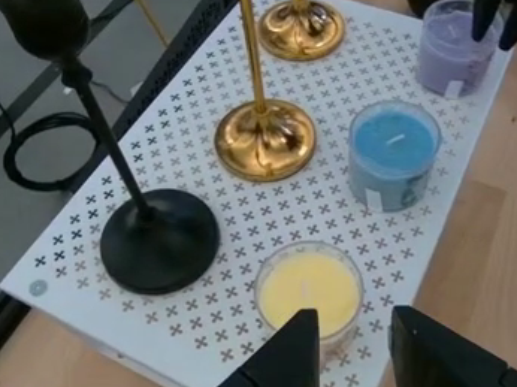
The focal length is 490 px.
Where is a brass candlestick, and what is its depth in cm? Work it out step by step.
Position in the image: (304, 24)
Edges: (279, 4), (339, 43)
Apparent size = sqrt((339 - 279)^2 + (43 - 4)^2) = 72 px
Real size ≈ 5.5 cm
Distance = focal length * real size / apparent size = 490 * 5.5 / 72 = 37.4 cm
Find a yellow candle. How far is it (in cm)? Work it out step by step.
Position in the image: (310, 280)
Edges: (262, 282), (359, 302)
Apparent size = sqrt((359 - 262)^2 + (302 - 282)^2) = 99 px
Real size ≈ 4.6 cm
Distance = focal length * real size / apparent size = 490 * 4.6 / 99 = 22.8 cm
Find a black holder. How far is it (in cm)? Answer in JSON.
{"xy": [160, 233], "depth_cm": 26.3}
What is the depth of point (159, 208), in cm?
27.6
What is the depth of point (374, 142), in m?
0.271
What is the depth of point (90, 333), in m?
0.260
